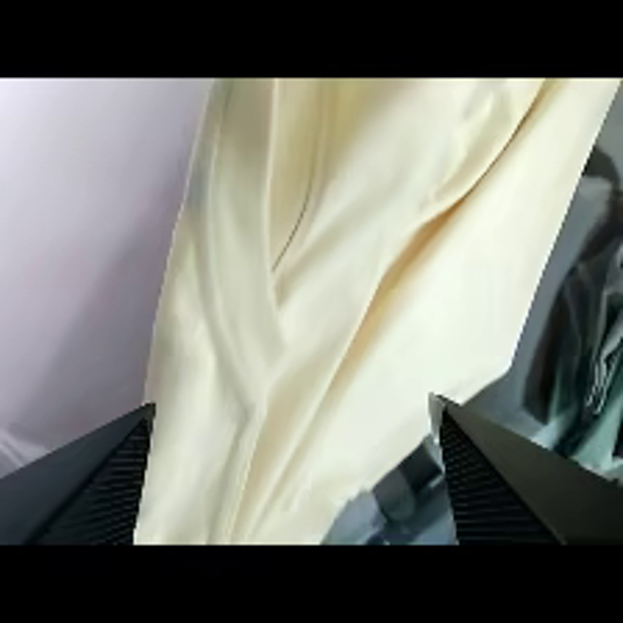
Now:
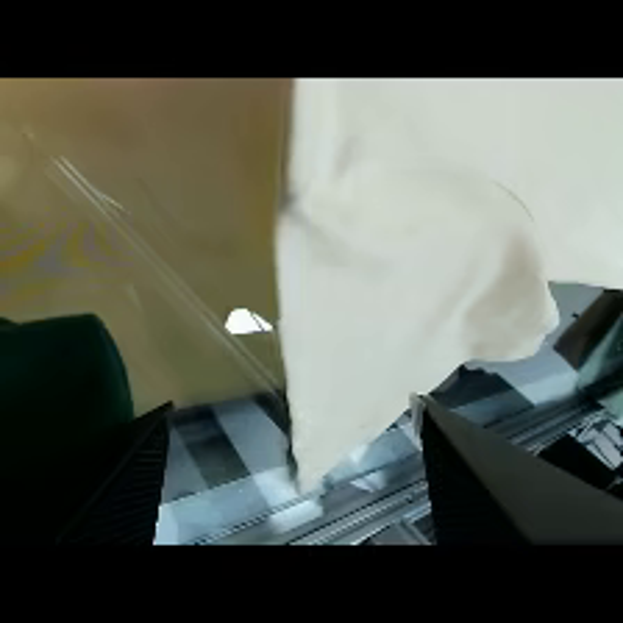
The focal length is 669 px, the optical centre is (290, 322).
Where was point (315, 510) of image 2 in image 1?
out of view
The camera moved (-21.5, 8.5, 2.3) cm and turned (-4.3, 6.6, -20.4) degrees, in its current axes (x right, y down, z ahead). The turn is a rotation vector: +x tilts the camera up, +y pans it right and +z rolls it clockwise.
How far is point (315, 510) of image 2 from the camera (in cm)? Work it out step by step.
Same point in image 1: out of view, so can't triangulate
Depth by eye ≈ 43.2 cm
